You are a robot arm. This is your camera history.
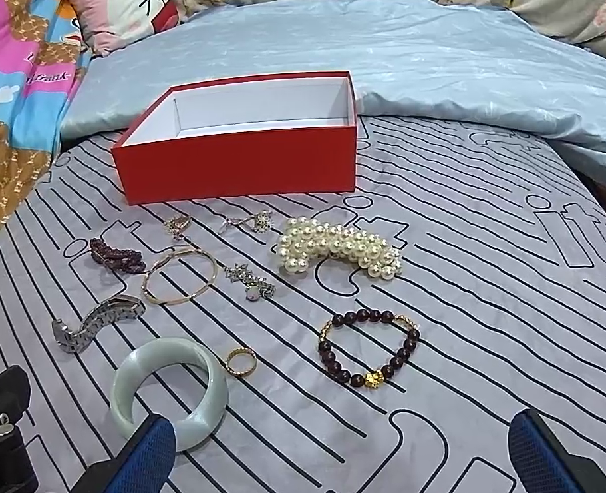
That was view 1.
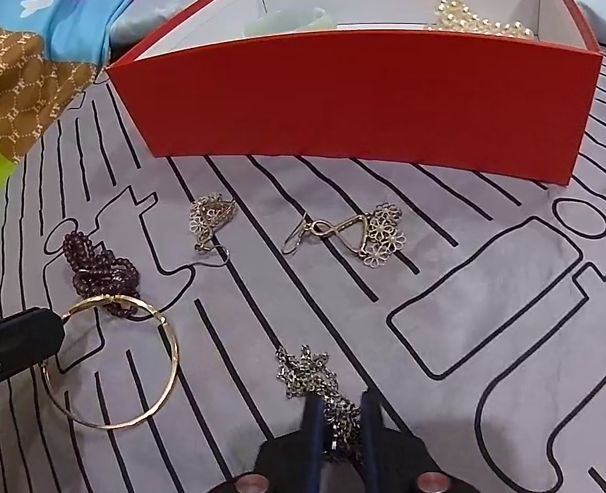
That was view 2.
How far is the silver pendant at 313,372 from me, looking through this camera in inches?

5.2 inches.

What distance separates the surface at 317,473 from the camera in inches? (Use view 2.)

3.1 inches.

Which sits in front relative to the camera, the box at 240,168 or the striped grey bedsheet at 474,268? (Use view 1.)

The striped grey bedsheet.

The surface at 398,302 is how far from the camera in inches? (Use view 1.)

10.7 inches.

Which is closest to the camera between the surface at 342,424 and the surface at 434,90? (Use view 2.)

The surface at 342,424.

